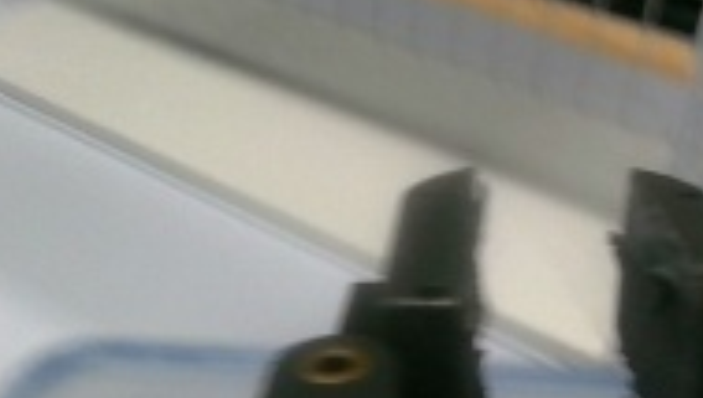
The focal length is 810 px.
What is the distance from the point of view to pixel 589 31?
51.5cm

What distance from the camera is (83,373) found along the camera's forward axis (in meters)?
0.230

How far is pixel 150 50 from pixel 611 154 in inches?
10.09

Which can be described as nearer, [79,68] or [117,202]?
[117,202]

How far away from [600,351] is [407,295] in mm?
229

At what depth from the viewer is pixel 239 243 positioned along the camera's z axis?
0.360 m

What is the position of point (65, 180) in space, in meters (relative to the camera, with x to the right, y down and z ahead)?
(-0.130, -0.008, 0.396)

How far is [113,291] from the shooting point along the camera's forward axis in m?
0.338

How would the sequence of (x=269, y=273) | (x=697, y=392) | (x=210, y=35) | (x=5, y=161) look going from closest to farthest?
(x=697, y=392) < (x=269, y=273) < (x=5, y=161) < (x=210, y=35)

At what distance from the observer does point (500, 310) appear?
303 mm

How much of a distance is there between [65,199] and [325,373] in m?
0.337

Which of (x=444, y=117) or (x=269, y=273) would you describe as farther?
(x=444, y=117)

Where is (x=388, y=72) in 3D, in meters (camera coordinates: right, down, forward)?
(0.022, -0.069, 0.447)

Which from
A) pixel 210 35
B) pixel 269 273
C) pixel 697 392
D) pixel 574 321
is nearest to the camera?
pixel 697 392

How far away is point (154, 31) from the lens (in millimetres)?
479

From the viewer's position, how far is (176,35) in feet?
1.565

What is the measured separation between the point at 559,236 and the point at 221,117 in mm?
178

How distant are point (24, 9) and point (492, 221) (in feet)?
1.043

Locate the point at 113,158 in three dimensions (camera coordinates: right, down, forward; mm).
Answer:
(-112, -20, 410)

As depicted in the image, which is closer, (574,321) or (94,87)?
(574,321)

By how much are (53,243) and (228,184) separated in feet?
0.248

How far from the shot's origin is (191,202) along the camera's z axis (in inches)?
15.08

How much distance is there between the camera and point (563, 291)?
1.020 feet
